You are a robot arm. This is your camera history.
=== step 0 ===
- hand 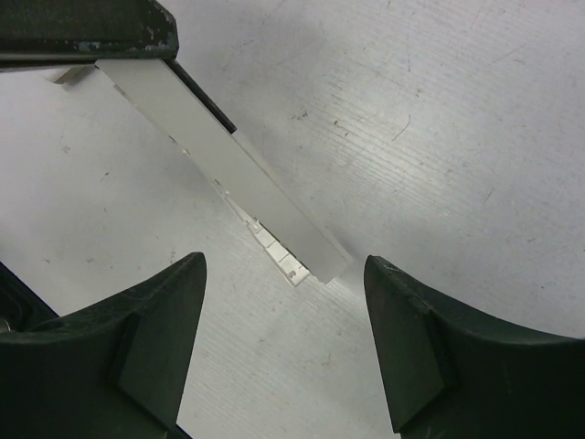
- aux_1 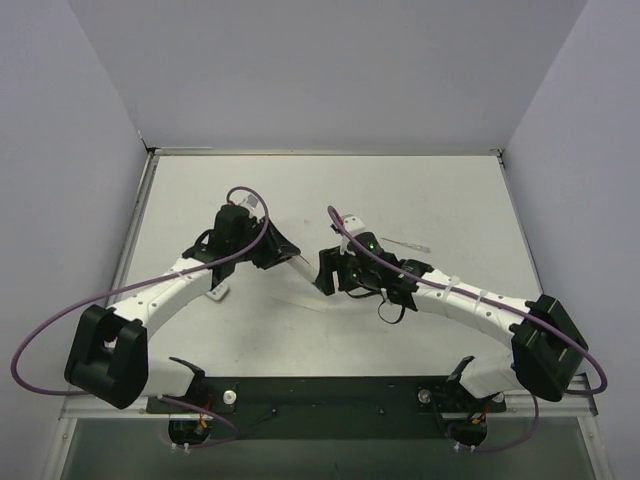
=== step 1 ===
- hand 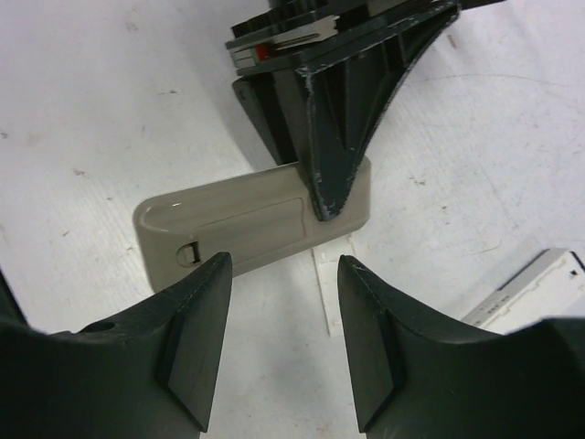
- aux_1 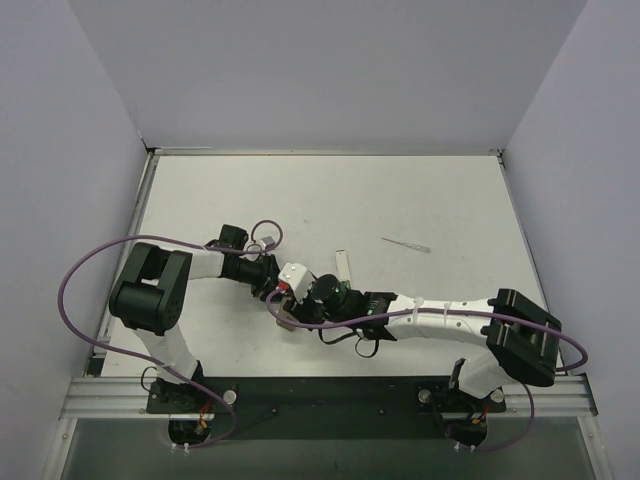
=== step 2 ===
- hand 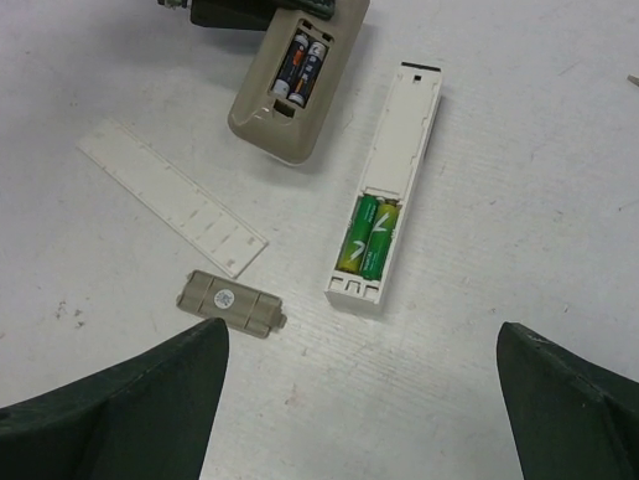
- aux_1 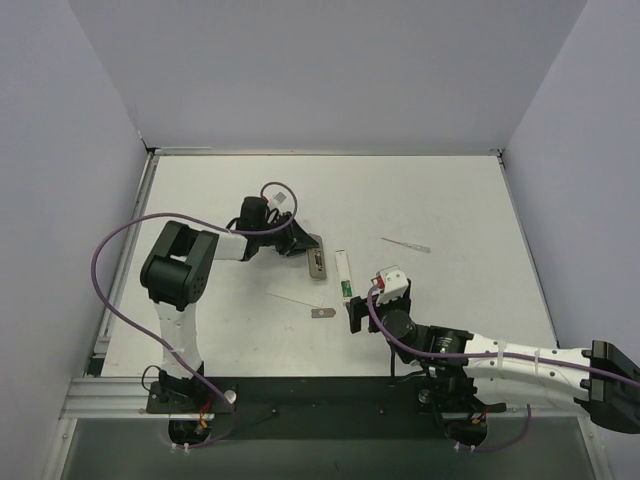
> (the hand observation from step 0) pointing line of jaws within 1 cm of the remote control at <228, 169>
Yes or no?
No
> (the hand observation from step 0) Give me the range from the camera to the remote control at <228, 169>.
Approximately 15.1 cm.
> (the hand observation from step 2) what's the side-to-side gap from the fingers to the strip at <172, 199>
For the strip at <172, 199>: 11.7 cm to the left.
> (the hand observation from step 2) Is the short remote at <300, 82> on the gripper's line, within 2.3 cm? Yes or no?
No
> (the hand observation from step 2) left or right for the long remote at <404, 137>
I'm going with right.
